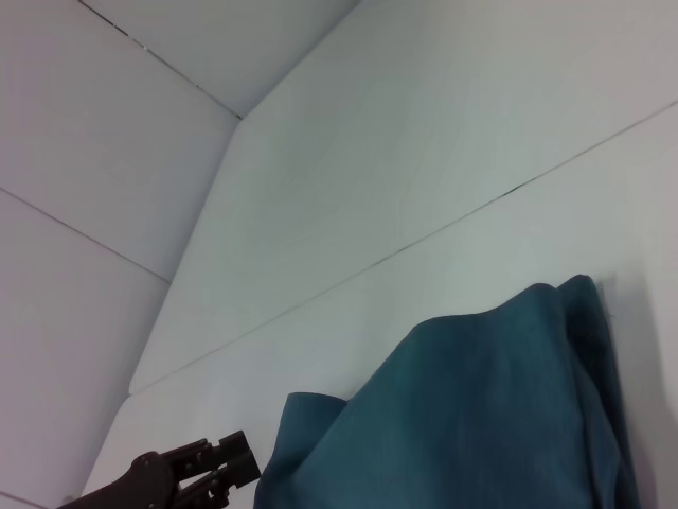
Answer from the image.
Question: Camera-to-pixel <468, 36> range (cm)?
Answer: Pixel <468, 36> has a depth from the camera of 64.2 centimetres.

Question: Calculate the distance from the shirt near <477, 425> to pixel <107, 216>. I need it in cm.
Answer: The 3D distance between the shirt near <477, 425> and pixel <107, 216> comes to 87.9 centimetres.

Question: Checking: how far is the shirt near <477, 425> from my camera right now (cm)?
Answer: The shirt near <477, 425> appears at a camera distance of 30.1 centimetres.

Question: Ranking pixel <323, 464> and pixel <395, 143> by distance from the camera, which comes out farther?
Answer: Seen from the camera, of pixel <323, 464> and pixel <395, 143> the further one is pixel <395, 143>.

